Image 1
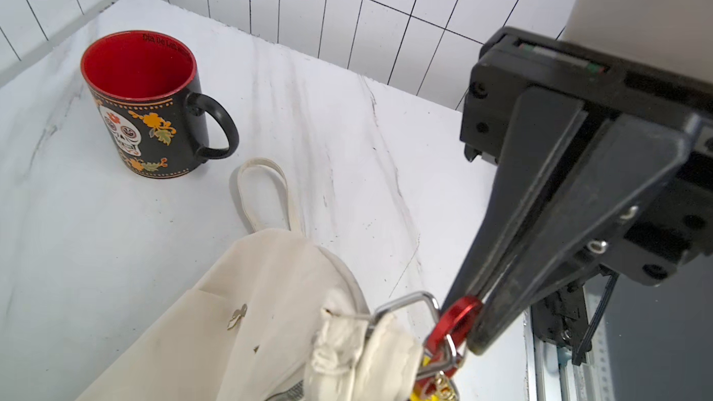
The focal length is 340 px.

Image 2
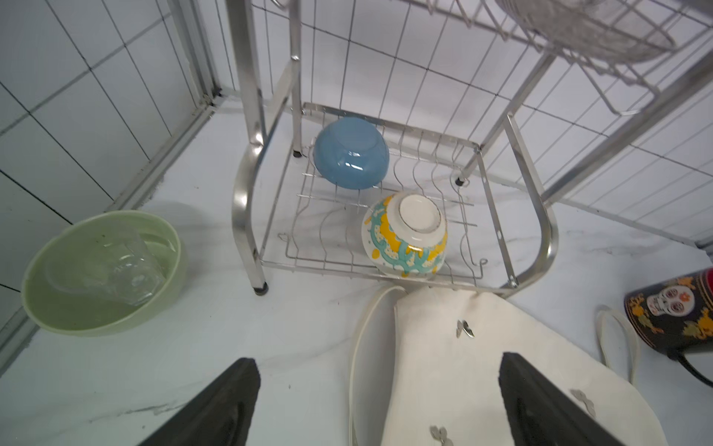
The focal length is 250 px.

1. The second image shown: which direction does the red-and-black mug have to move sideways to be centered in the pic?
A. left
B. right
A
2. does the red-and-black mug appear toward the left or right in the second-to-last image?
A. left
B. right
A
